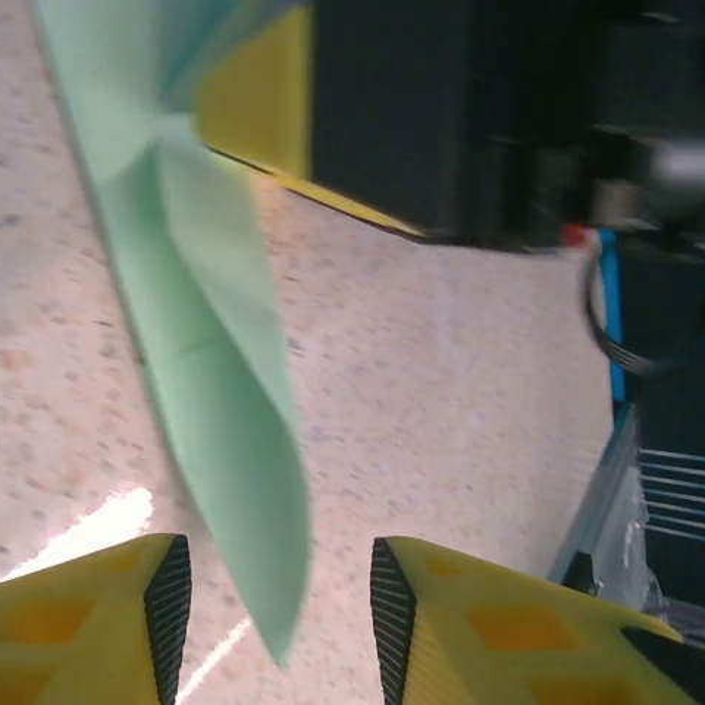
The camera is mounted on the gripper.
Can you see if the paper seen at (176,216) is left of the fingertips?
A. Yes
B. No
Answer:
A.
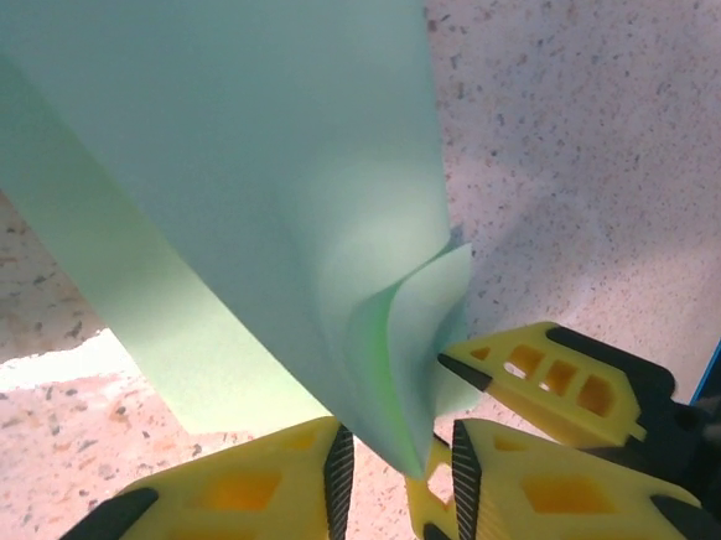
Can you see if the paper seen at (254,102) is left of the fingertips?
A. No
B. Yes
Answer:
B.
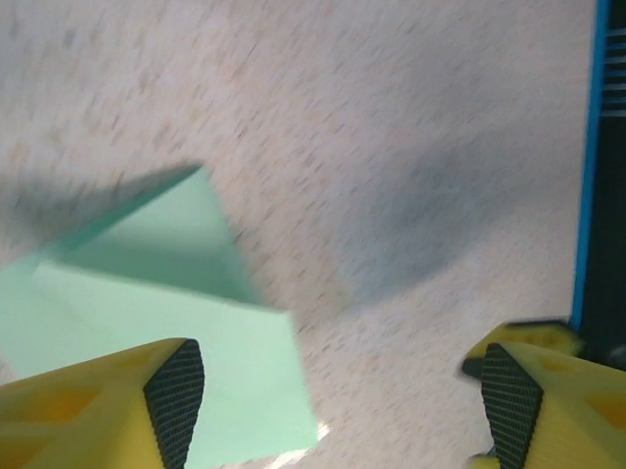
Can you see if the paper seen at (152,273) is left of the fingertips?
A. Yes
B. No
Answer:
A.
